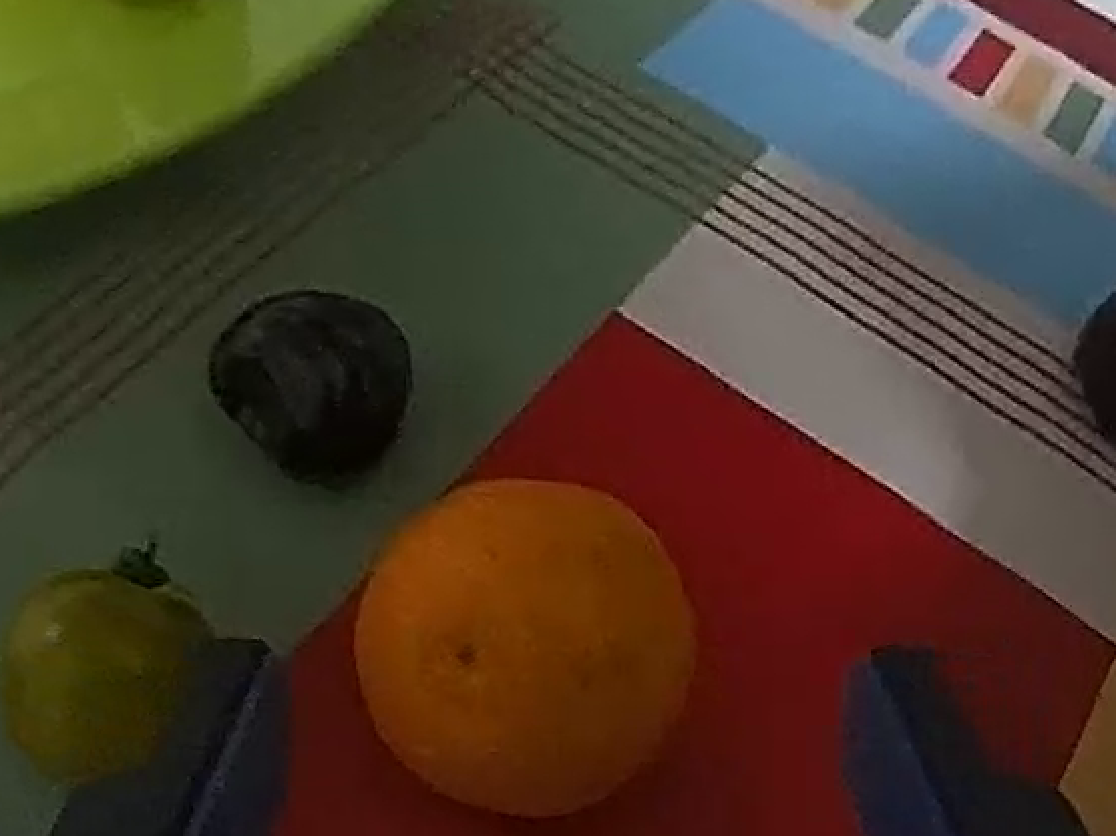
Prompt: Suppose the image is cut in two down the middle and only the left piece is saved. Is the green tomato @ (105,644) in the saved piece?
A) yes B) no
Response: A

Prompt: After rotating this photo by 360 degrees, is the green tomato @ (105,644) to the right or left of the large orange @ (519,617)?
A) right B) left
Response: B

